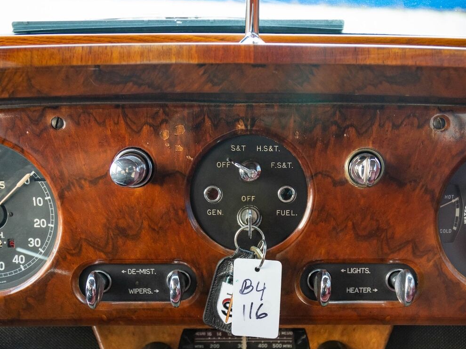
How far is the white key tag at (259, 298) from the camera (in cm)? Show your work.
Edge pixels: (256, 259), (252, 337)
Real size: about 6.0 cm
Size in pixels = sqrt((256 - 252)^2 + (337 - 259)^2) = 78 px
Focal length: about 510 px
Distance = focal length * real size / size in pixels = 510 * 6.0 / 78 = 39.2 cm
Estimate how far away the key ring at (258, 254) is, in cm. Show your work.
Edge pixels: (264, 238), (256, 271)
Real size: about 2.6 cm
Size in pixels = sqrt((264 - 256)^2 + (271 - 238)^2) = 34 px
Distance = focal length * real size / size in pixels = 510 * 2.6 / 34 = 39.0 cm
